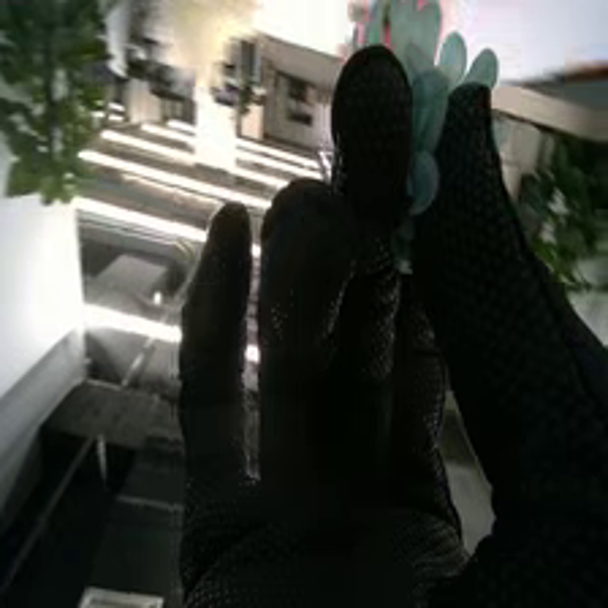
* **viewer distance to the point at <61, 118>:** 2.64 m
